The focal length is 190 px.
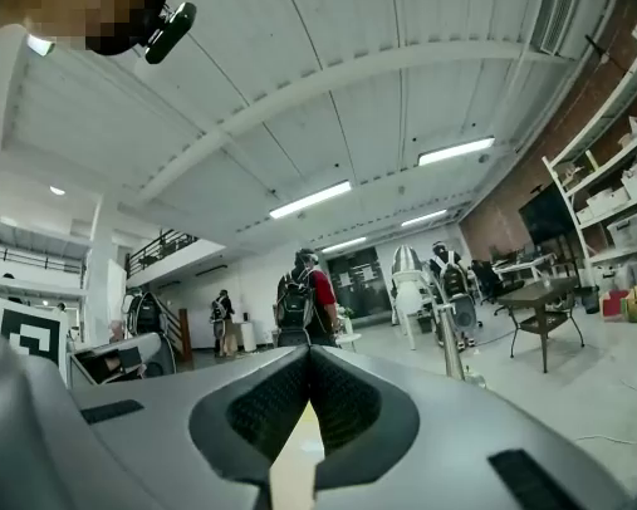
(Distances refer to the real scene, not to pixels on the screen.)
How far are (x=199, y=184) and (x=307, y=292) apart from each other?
2107 millimetres

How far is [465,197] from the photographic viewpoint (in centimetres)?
423.1

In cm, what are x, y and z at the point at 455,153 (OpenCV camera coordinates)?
(185.4, -136.3, 206.8)

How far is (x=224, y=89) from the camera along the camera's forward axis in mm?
1226

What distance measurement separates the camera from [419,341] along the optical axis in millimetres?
3103

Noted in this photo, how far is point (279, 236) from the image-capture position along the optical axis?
4.617 m

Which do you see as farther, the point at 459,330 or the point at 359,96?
the point at 459,330

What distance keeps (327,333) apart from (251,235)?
10.460 ft

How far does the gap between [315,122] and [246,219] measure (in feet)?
7.459

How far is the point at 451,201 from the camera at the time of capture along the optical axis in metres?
4.350

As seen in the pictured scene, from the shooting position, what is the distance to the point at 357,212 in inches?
167.69

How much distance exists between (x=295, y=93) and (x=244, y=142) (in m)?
0.842

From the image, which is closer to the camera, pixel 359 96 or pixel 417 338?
pixel 359 96

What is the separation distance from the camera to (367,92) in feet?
5.055

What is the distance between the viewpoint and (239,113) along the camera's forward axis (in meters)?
1.466

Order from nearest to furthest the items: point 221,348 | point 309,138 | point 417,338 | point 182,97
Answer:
1. point 182,97
2. point 309,138
3. point 417,338
4. point 221,348

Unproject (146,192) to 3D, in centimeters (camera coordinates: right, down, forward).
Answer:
(-220.0, -80.3, 185.2)

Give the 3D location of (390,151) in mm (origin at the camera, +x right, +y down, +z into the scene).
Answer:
(1041, -1500, 2461)

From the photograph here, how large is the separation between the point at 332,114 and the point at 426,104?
1157 mm

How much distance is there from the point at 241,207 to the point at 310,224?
5.573 feet

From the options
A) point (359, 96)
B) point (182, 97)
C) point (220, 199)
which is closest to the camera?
point (182, 97)

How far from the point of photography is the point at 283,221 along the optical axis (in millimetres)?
3911
